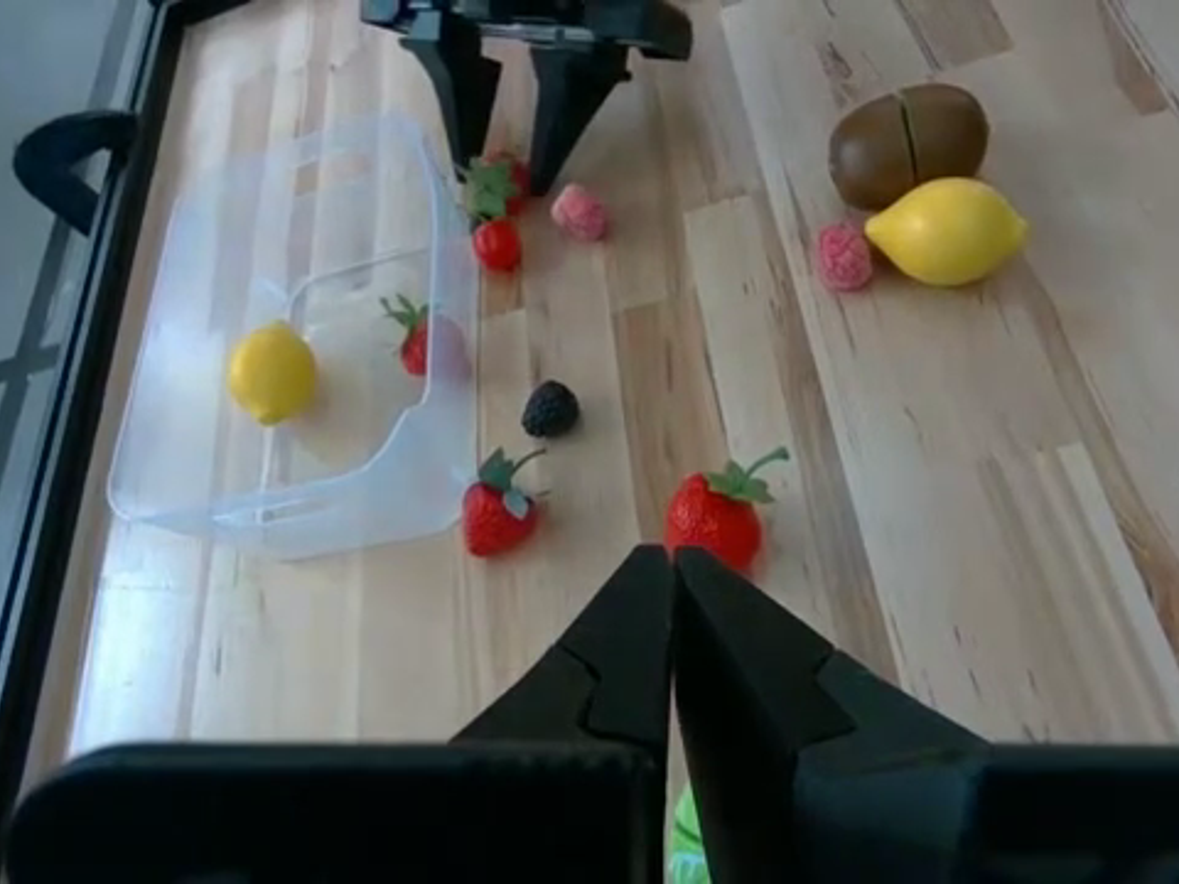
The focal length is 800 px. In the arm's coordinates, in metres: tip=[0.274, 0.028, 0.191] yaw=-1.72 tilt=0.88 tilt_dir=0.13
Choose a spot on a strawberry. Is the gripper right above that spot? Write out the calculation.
Strawberry: at (711, 524)
Where the gripper would land: (818, 754)
Gap right in the image ≈ -0.027 m
Gap up in the image ≈ 0.078 m
Image right, in the arm's axes = (cos(yaw), sin(yaw)) = (cos(-1.72), sin(-1.72)) = (-0.149, -0.989)
Image up, in the arm's axes = (-sin(yaw), cos(yaw)) = (0.989, -0.149)
Move = gap right × image right + gap up × image up = -0.027 × (-0.149, -0.989) + 0.078 × (0.989, -0.149) = (0.081, 0.015) m
Target = tip + move = (0.274, 0.028) + (0.081, 0.015) = (0.355, 0.043) m
Distance to move = √(0.081² + 0.015²) = 0.082 m
Lined up (within 0.02 m)? 0.082 ≥ 0.02, so no
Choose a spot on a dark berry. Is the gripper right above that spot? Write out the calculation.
Dark berry: at (551, 413)
Where the gripper would land: (818, 754)
Gap right in the image ≈ -0.096 m
Gap up in the image ≈ 0.142 m
Image right, in the arm's axes = (cos(yaw), sin(yaw)) = (cos(-1.72), sin(-1.72)) = (-0.149, -0.989)
Image up, in the arm's axes = (-sin(yaw), cos(yaw)) = (0.989, -0.149)
Move = gap right × image right + gap up × image up = -0.096 × (-0.149, -0.989) + 0.142 × (0.989, -0.149) = (0.155, 0.074) m
Target = tip + move = (0.274, 0.028) + (0.155, 0.074) = (0.429, 0.102) m
Distance to move = √(0.155² + 0.074²) = 0.172 m
Lined up (within 0.02 m)? 0.172 ≥ 0.02, so no
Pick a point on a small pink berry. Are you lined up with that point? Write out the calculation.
Small pink berry: at (841, 241)
Where the gripper would land: (818, 754)
Gap right in the image ≈ 0.035 m
Gap up in the image ≈ 0.203 m
Image right, in the arm's axes = (cos(yaw), sin(yaw)) = (cos(-1.72), sin(-1.72)) = (-0.149, -0.989)
Image up, in the arm's axes = (-sin(yaw), cos(yaw)) = (0.989, -0.149)
Move = gap right × image right + gap up × image up = 0.035 × (-0.149, -0.989) + 0.203 × (0.989, -0.149) = (0.196, -0.065) m
Target = tip + move = (0.274, 0.028) + (0.196, -0.065) = (0.470, -0.037) m
Distance to move = √(0.196² + (-0.065)²) = 0.206 m
Lined up (within 0.02 m)? 0.206 ≥ 0.02, so no
